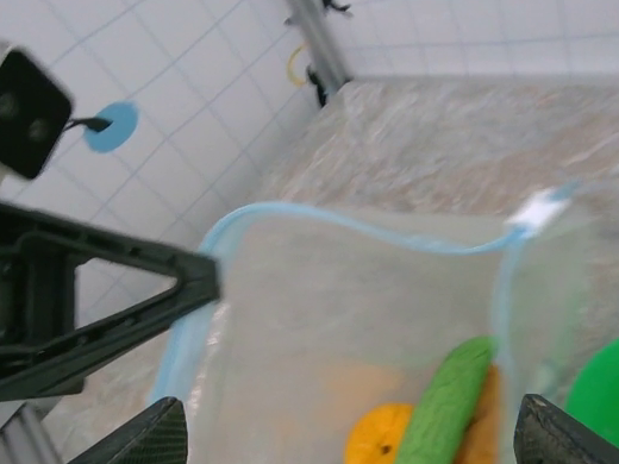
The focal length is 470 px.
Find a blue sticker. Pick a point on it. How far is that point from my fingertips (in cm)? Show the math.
Where the fingertips would meet: pixel (350, 421), depth ≈ 9.5 cm
Blue sticker: pixel (123, 113), depth ≈ 64.3 cm
Ahead = object depth - fingertip depth = 64.3 - 9.5 = 54.8 cm
Right of the fingertips ≈ -30.4 cm
Down from the fingertips ≈ -22.7 cm
Distance = √(ahead² + right² + down²) = √(54.8² + (-30.4)² + (-22.7)²) = 66.7 cm
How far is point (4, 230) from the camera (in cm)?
15.4
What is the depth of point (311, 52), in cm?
83.6
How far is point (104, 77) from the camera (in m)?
0.616
